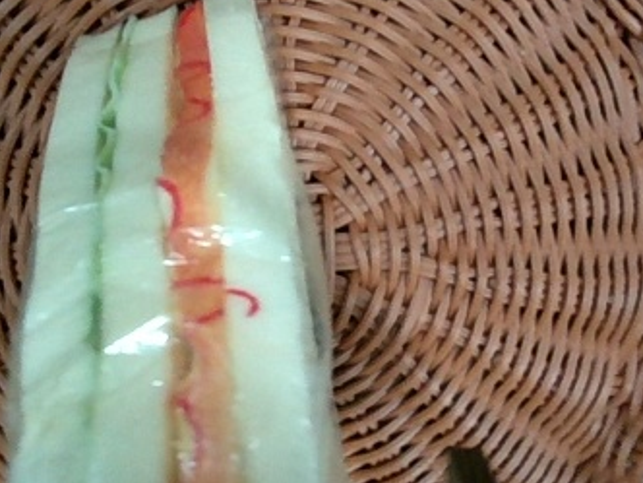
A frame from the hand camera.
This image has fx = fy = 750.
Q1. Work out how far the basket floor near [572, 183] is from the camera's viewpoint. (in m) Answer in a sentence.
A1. The camera is 0.199 metres from the basket floor near [572, 183].

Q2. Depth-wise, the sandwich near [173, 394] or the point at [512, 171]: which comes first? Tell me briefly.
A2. Should be the sandwich near [173, 394].

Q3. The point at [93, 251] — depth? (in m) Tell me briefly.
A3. 0.143 metres.

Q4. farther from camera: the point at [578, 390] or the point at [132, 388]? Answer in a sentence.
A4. That's the point at [578, 390].

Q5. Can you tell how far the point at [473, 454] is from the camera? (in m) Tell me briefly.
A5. 0.144 metres from the camera.

